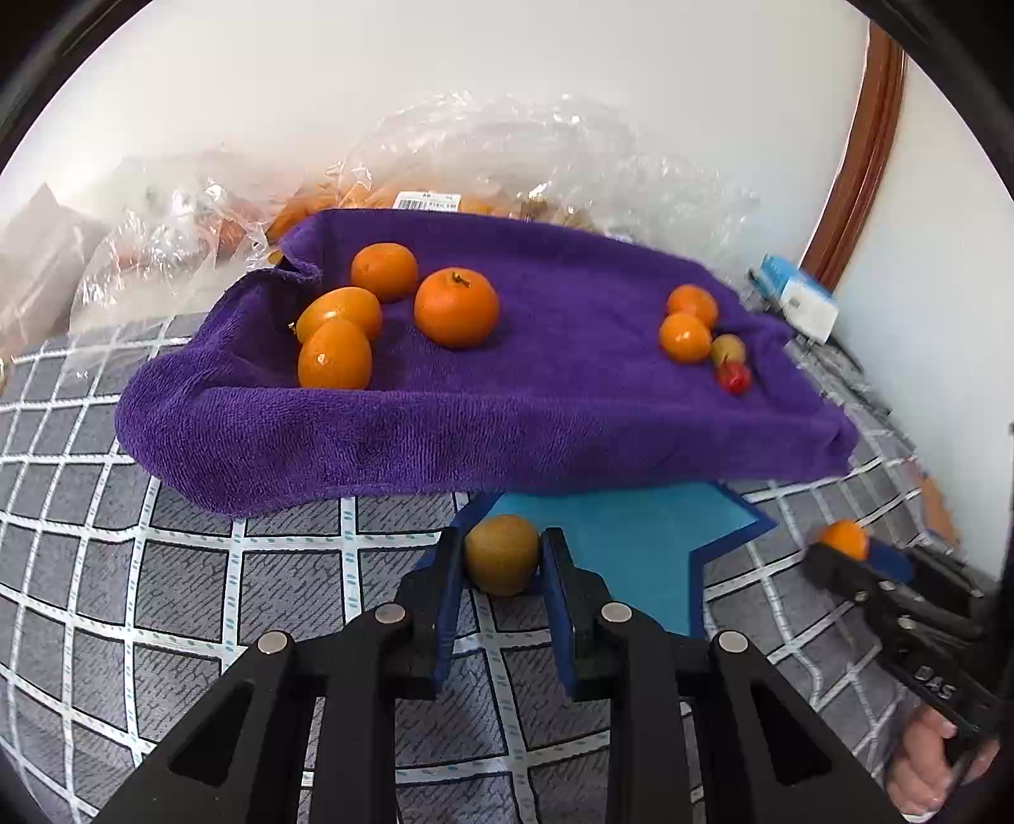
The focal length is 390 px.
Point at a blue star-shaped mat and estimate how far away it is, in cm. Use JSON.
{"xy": [634, 546], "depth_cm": 14.1}
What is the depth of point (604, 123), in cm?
31.4
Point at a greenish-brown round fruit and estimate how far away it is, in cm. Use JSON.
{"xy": [502, 553], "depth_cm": 11.0}
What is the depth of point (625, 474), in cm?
15.1
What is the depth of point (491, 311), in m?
0.181
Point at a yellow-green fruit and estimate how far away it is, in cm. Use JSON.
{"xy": [726, 347], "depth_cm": 22.3}
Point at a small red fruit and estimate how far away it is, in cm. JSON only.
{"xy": [732, 379], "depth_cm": 20.7}
